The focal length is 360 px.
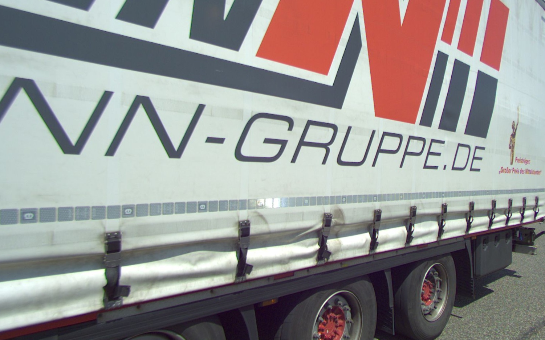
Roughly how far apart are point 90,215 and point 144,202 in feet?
0.86

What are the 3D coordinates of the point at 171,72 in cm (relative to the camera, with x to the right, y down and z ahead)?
(-41, -39, 152)

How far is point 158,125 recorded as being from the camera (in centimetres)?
150

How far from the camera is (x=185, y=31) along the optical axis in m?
1.51

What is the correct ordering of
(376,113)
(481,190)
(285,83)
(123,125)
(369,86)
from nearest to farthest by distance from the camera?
1. (123,125)
2. (285,83)
3. (369,86)
4. (376,113)
5. (481,190)

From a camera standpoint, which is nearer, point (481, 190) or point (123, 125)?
point (123, 125)

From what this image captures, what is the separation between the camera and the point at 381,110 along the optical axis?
97.2 inches

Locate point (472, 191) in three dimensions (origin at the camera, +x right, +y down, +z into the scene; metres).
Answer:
(1.92, 0.20, 3.35)

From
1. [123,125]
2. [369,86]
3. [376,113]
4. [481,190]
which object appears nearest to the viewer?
[123,125]

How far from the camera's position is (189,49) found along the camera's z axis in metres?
1.51

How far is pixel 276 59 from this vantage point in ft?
5.77

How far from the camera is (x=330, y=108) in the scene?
191 cm

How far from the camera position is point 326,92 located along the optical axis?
76.3 inches

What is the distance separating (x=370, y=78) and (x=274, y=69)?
0.72 meters

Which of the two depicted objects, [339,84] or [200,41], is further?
[339,84]

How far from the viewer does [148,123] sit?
59.1 inches

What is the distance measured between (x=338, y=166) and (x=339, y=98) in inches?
14.1

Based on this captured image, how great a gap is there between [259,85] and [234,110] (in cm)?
27

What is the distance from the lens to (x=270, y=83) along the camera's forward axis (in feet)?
5.57

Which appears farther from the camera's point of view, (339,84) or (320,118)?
(339,84)

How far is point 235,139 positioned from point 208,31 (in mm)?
457

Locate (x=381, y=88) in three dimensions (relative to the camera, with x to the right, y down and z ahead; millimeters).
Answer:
(739, -533, 2413)

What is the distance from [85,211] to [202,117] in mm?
619
